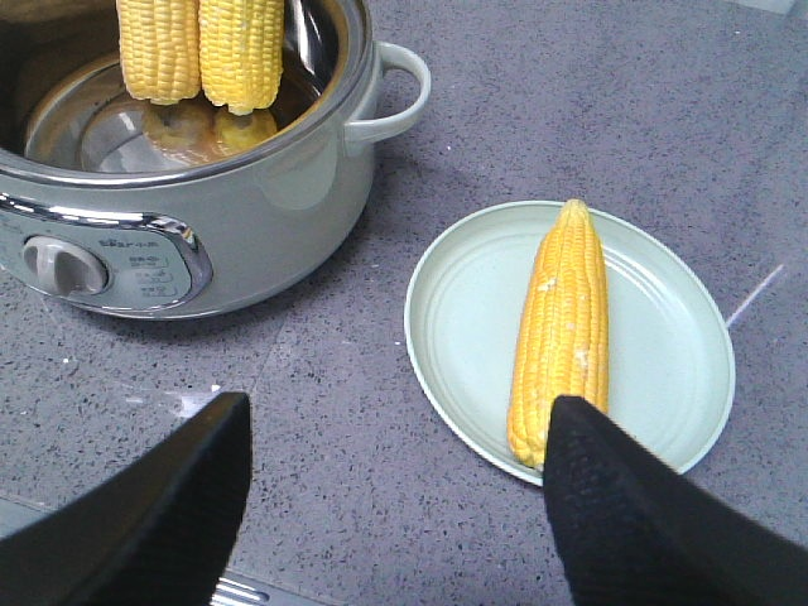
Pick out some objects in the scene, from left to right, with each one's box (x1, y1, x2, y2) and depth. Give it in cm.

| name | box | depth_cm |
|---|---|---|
| gray electric cooking pot | [0, 0, 431, 319] | 28.5 |
| yellow corn cob | [116, 0, 201, 105] | 37.5 |
| yellow corn cob | [199, 0, 284, 115] | 37.4 |
| light green plate | [404, 201, 735, 485] | 38.5 |
| yellow corn cob | [508, 199, 609, 468] | 34.7 |

